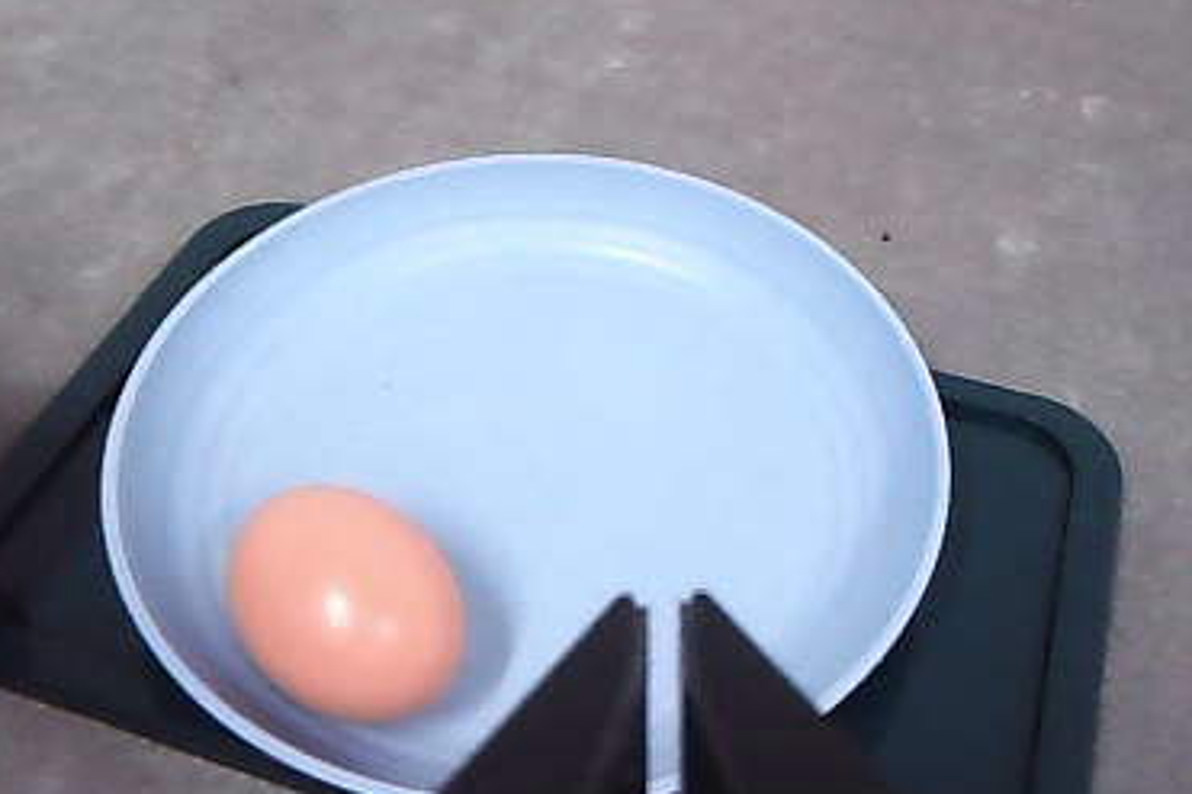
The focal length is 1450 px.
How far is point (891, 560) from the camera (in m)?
0.336
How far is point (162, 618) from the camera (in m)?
0.307
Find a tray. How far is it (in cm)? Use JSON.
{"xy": [975, 712], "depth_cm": 33.2}
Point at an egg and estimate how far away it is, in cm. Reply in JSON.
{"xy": [348, 612], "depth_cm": 29.8}
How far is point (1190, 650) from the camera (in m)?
0.353
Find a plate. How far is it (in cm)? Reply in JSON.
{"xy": [605, 371], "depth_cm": 39.0}
